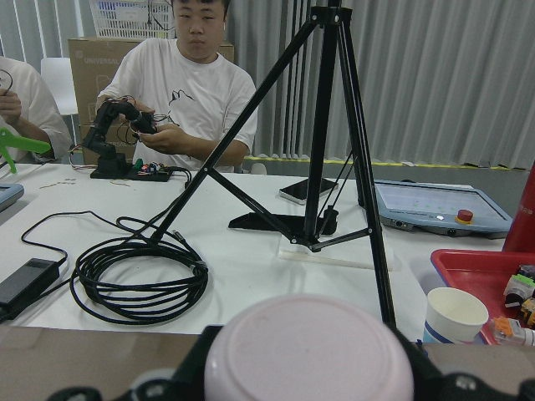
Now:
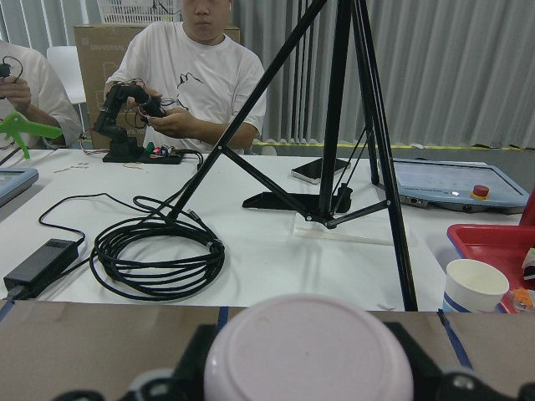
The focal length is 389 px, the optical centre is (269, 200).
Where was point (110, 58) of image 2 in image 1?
[104, 72]
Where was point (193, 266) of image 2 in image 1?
[175, 290]
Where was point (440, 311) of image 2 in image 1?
[418, 341]
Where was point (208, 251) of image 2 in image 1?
[191, 274]
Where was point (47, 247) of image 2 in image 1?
[27, 267]
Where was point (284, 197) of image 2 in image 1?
[269, 219]
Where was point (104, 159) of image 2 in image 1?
[91, 176]
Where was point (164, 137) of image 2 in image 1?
[154, 153]
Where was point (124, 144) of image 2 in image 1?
[112, 161]
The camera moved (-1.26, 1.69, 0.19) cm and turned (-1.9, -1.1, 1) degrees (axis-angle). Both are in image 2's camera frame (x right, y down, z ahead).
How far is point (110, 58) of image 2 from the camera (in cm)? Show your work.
Same point in image 1: (104, 72)
Lens distortion: small
Without the rotation = (104, 72) rotated by (1.9, 1.1, -1) degrees = (109, 61)
Disparity in y = 61 - 58 = 3 px, too small to triangulate
Estimated depth ≈ 224.1 cm
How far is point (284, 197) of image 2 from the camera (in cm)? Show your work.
Same point in image 1: (269, 219)
Lens distortion: small
Without the rotation = (269, 219) rotated by (1.9, 1.1, -1) degrees = (277, 206)
Disparity in y = 206 - 197 = 9 px, too small to triangulate
Estimated depth ≈ 69.0 cm
